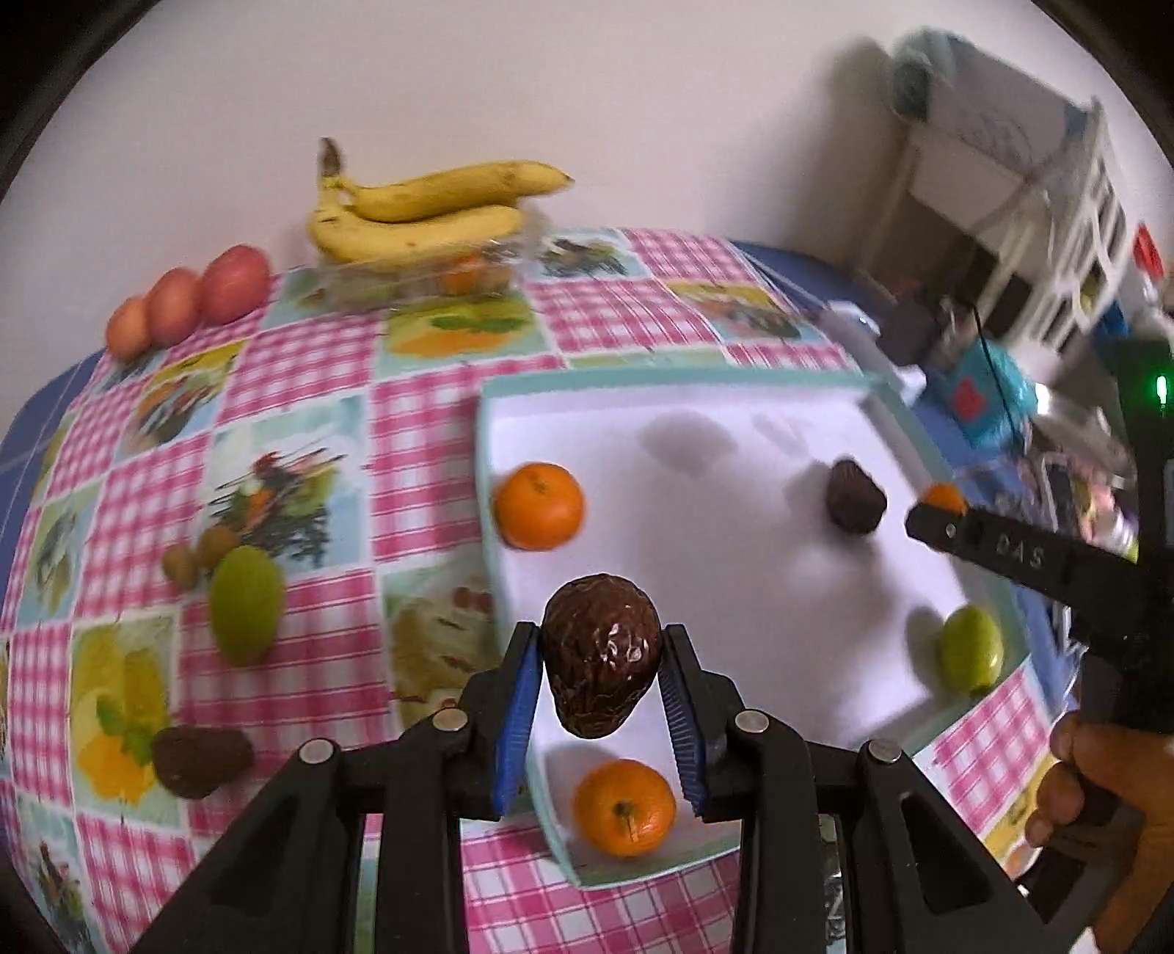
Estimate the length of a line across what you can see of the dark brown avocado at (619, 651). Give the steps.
Physical size ≈ 3.0 cm
Edge pixels: (546, 668), (663, 641)
Size in pixels = sqrt((663 - 546)^2 + (668 - 641)^2) = 120 px
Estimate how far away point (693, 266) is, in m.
0.404
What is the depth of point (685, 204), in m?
0.428
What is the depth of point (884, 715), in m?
0.177
